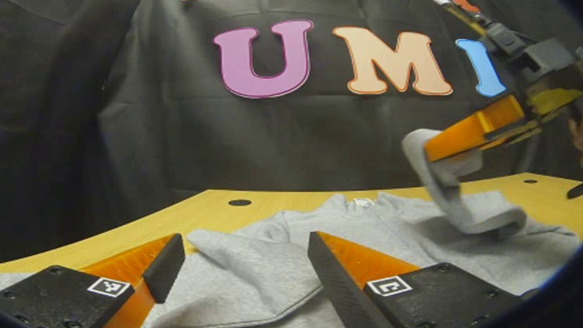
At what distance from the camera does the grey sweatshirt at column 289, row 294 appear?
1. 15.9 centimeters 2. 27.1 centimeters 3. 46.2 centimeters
1. 15.9 centimeters

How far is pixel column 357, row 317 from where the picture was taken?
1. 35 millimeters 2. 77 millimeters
2. 77 millimeters

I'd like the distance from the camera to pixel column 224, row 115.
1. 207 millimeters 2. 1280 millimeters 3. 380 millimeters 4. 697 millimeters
4. 697 millimeters

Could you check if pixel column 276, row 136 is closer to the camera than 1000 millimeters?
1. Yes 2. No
1. Yes

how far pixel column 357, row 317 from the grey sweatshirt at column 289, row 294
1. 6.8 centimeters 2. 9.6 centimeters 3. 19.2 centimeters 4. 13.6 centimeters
2. 9.6 centimeters

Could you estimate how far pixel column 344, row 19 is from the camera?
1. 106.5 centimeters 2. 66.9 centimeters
2. 66.9 centimeters

